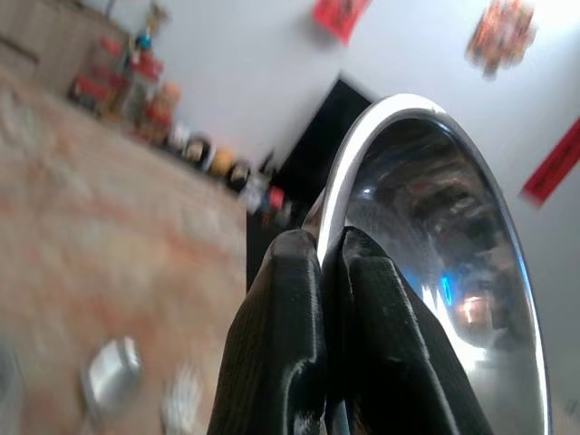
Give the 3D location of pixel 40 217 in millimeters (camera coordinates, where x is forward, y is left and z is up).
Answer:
(431, 300, 3)

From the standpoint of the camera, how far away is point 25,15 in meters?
0.965

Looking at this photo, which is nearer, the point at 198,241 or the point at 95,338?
the point at 95,338

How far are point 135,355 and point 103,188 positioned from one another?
1.187 feet

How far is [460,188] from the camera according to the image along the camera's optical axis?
0.183 metres

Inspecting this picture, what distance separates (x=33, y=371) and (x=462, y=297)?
0.994 ft

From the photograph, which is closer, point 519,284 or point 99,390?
point 519,284

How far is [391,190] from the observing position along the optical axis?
16.8cm

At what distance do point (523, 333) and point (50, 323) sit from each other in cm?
35.5

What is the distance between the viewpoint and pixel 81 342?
0.318 m

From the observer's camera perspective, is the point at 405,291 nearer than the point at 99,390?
Yes

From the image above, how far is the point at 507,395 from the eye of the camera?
0.591ft

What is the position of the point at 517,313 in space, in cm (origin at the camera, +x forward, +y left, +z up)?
(19.2, -11.8, -4.9)

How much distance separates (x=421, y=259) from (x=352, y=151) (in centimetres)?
10.6

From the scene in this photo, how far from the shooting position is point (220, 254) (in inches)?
24.78

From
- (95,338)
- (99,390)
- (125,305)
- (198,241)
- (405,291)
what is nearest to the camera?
(405,291)

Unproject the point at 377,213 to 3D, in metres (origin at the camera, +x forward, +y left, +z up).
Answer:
(0.166, -0.038, 0.003)

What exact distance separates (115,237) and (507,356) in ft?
1.511

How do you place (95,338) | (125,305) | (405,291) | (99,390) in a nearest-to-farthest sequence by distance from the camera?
1. (405,291)
2. (99,390)
3. (95,338)
4. (125,305)

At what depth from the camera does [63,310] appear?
336 millimetres

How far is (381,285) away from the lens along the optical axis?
6.8 centimetres

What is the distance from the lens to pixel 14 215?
409mm

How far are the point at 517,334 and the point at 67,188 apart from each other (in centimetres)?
56.0
